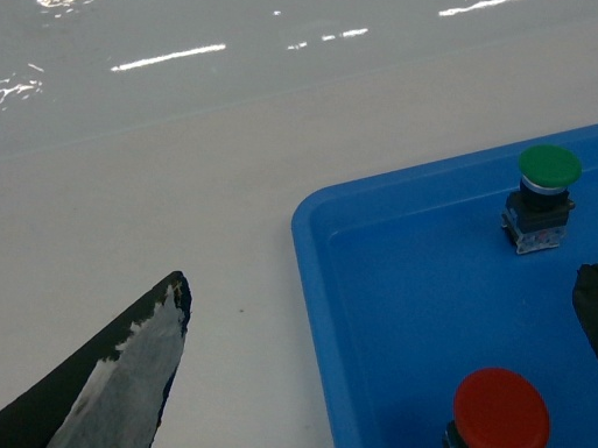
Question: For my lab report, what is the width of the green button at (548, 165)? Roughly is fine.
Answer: 4 cm

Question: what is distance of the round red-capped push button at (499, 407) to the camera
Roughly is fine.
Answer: 19 cm

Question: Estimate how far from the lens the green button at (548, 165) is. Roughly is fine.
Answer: 29 cm

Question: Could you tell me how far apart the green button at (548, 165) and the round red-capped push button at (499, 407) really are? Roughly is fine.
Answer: 16 cm

